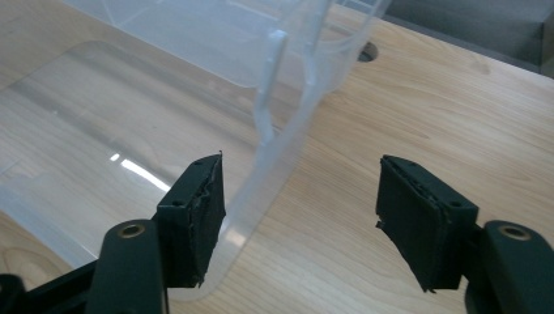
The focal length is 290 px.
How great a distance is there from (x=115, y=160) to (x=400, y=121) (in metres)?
0.286

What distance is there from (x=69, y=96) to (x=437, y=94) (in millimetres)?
406

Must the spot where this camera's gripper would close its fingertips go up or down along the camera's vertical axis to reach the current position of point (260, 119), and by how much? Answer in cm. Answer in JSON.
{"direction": "up", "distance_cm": 2.7}

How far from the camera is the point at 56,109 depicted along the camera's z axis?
287 mm

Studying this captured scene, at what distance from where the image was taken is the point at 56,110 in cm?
28.6

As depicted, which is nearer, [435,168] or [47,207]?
[47,207]

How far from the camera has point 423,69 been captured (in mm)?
351

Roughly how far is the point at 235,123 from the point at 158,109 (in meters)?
0.082

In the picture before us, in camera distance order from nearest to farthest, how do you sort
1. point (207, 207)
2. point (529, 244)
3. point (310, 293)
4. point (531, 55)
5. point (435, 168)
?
point (529, 244)
point (207, 207)
point (310, 293)
point (435, 168)
point (531, 55)

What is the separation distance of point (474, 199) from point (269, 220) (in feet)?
0.614

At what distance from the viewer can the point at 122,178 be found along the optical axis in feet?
0.814

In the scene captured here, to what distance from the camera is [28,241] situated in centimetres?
21.6

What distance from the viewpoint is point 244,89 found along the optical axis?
1.035 feet

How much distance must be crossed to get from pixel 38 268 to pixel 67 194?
0.195 feet

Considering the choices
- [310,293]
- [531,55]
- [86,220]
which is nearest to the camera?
[310,293]

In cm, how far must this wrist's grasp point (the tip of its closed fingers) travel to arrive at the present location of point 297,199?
13.8

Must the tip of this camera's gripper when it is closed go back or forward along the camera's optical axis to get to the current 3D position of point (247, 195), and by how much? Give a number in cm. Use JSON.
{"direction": "forward", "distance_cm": 13.3}

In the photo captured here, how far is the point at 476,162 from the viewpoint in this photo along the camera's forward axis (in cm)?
27.8

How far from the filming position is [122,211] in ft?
0.762

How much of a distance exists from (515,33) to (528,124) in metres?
1.556

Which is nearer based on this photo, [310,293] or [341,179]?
[310,293]

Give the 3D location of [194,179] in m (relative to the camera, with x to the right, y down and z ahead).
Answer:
(-0.024, 0.007, 0.083)

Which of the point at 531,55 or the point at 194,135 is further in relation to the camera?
the point at 531,55

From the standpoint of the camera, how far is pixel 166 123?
284 mm

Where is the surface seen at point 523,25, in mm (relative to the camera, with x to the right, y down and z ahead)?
(1270, -675, 1454)

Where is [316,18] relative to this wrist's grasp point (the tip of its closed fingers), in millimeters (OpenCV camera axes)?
(16, -90, 59)

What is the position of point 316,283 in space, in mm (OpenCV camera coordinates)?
(30, 94, 211)
